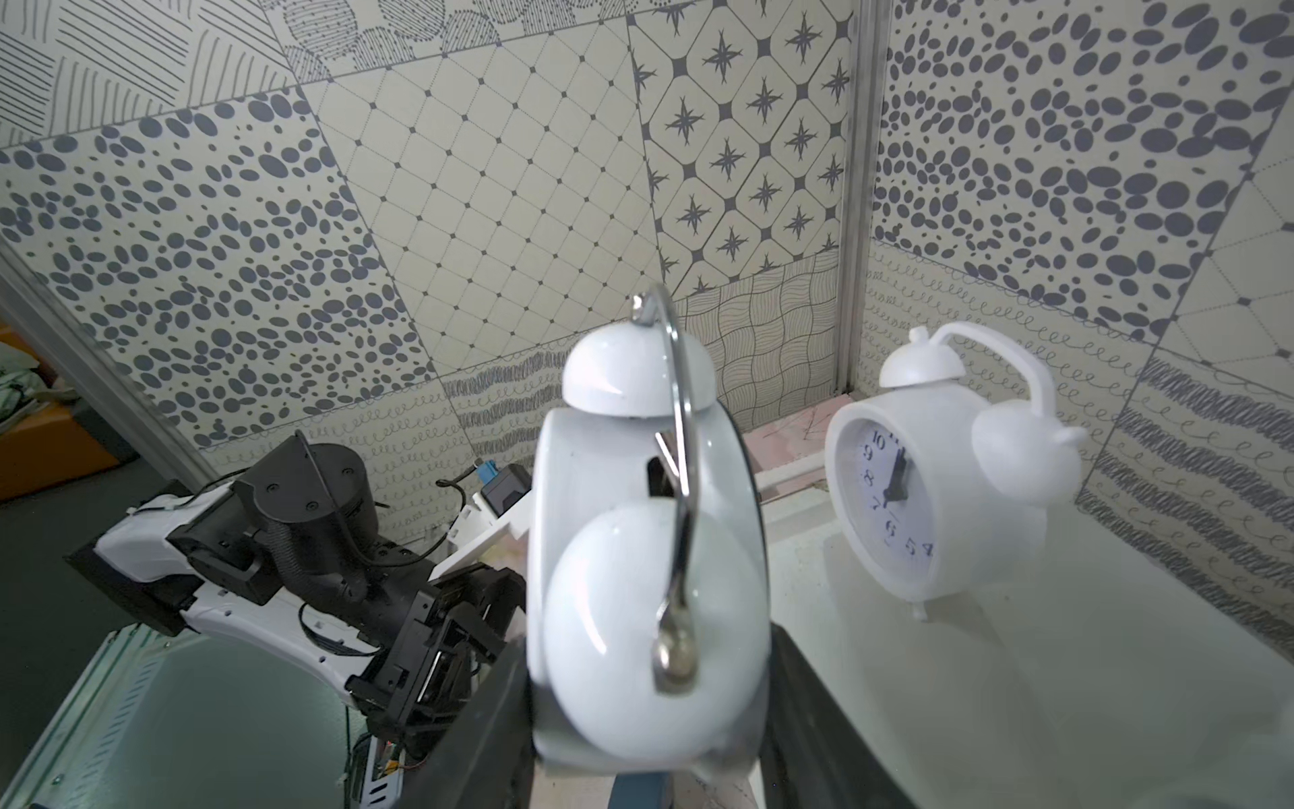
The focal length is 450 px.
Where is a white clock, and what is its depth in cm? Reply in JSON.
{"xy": [950, 470], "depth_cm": 16.8}
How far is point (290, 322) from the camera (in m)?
0.56
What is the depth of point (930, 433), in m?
0.18
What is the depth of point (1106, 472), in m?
0.49
